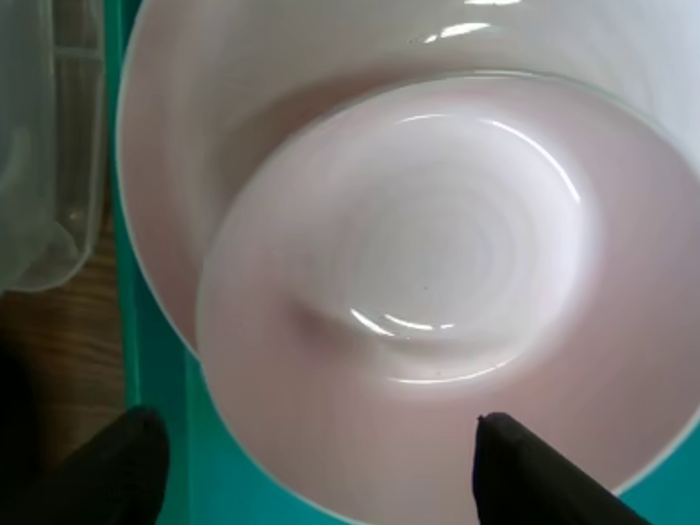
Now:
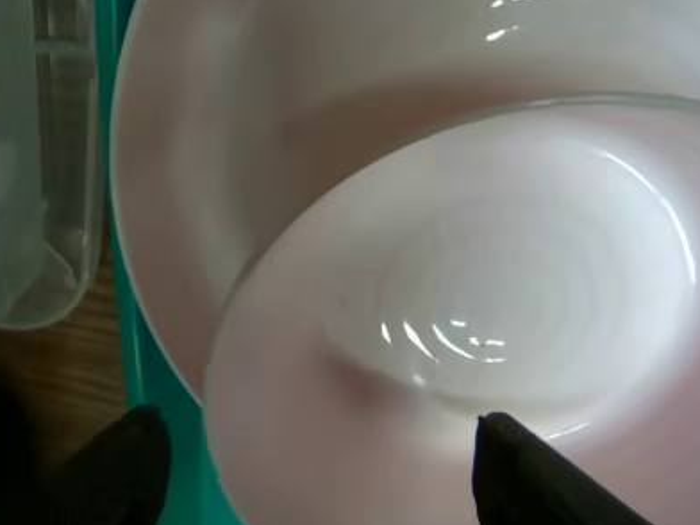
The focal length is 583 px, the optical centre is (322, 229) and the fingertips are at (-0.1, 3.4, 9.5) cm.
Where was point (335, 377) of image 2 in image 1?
[301, 324]
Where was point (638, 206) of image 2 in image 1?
[540, 173]
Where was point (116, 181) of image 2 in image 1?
[121, 159]
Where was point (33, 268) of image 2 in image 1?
[44, 238]
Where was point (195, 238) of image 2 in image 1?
[183, 206]
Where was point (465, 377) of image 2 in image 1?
[409, 322]
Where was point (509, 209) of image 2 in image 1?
[434, 177]
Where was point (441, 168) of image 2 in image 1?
[378, 145]
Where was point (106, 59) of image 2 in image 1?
[113, 56]
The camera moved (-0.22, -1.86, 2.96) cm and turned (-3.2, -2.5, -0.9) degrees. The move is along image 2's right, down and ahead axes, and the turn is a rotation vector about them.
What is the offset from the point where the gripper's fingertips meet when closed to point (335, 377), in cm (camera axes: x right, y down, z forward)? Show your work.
Match in image 1: (301, 324)
Lens distortion: small
Without the rotation = (301, 324) rotated by (3.2, 2.5, 0.9) degrees = (325, 291)
Shift in y = 291 - 377 = -86 px
Pixels from centre = 291 - 229 = 62 px
Depth = (focal length * move down - pixels from centre * move ahead) / shift = (583 * (-1.86) - 62 * 2.96) / (-86) = (-1084.38 - 183.52) / (-86) = -1267.9 / (-86) = 14.7 cm
Right of the camera = (x - centre x) * depth / focal length = (335 - 322) * 14.7 / 583 = 0.3 cm
Down from the camera = (y - centre y) * depth / focal length = (377 - 229) * 14.7 / 583 = 3.7 cm
From the fingertips = (right, down, depth) - fingertips = (0.3, 3.7, 14.7) - (-0.1, 3.4, 9.5) = (0.4, 0.3, 5.2) cm
Would closing now pinch that exact spot? no
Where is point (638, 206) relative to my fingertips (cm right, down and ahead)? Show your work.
Match in image 1: (540, 173)
Lens distortion: small
Without the rotation = (540, 173) rotated by (3.2, 2.5, 0.9) degrees = (572, 142)
Shift in x = 572 - 638 = -66 px
Pixels from centre = 572 - 322 = 250 px
Depth = (focal length * move right - pixels from centre * move ahead) / shift = (583 * (-0.22) - 250 * 2.96) / (-66) = (-128.26 - 740) / (-66) = -868.26 / (-66) = 13.2 cm
Right of the camera = (x - centre x) * depth / focal length = (638 - 322) * 13.2 / 583 = 7.2 cm
Down from the camera = (y - centre y) * depth / focal length = (206 - 229) * 13.2 / 583 = -0.5 cm
From the fingertips = (right, down, depth) - fingertips = (7.2, -0.5, 13.2) - (-0.1, 3.4, 9.5) = (7.3, -3.9, 3.7) cm
Would closing now pinch that exact spot? no
